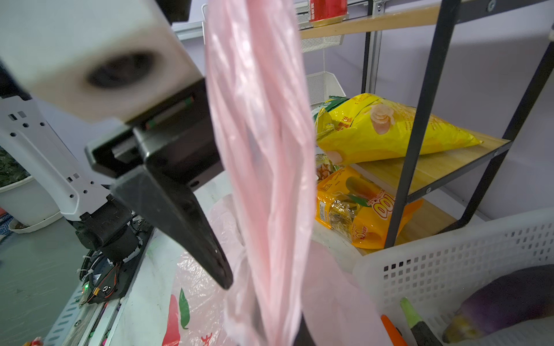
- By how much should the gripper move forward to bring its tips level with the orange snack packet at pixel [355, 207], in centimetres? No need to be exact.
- roughly 22 cm
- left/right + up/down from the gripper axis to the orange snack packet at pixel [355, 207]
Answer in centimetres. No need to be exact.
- 15 cm to the right and 13 cm down
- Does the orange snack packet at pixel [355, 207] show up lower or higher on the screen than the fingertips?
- higher
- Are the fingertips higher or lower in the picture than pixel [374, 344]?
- higher
